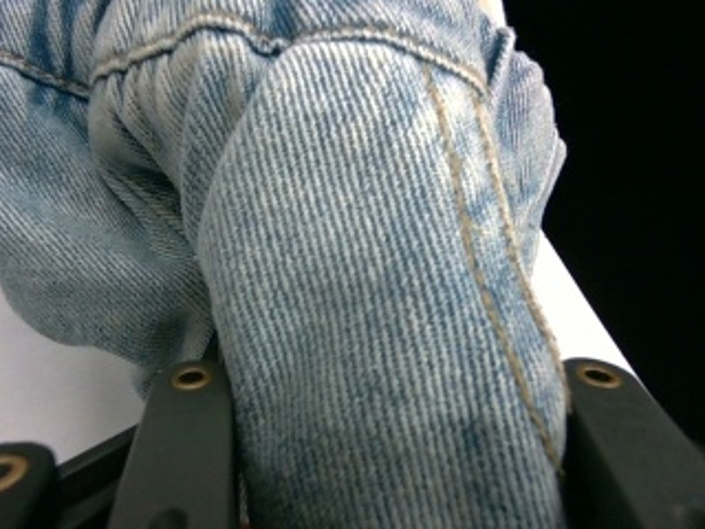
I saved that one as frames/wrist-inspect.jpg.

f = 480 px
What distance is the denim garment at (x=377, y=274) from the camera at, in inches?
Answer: 2.7 in.
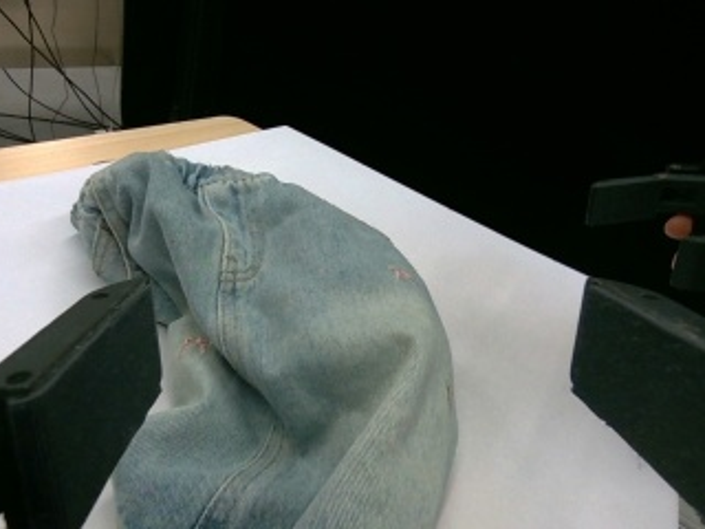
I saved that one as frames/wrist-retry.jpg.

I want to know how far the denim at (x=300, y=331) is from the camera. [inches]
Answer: 8.4 in.
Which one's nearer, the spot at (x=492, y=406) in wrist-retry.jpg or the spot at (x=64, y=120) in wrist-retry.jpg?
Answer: The spot at (x=492, y=406) in wrist-retry.jpg.
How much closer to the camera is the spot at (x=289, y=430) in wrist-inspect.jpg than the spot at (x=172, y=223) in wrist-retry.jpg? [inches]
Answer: 6.9 in.
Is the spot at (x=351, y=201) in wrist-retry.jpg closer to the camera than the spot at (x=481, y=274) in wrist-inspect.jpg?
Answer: Nope.
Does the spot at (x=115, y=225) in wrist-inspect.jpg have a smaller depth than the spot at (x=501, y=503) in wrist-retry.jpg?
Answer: Yep.
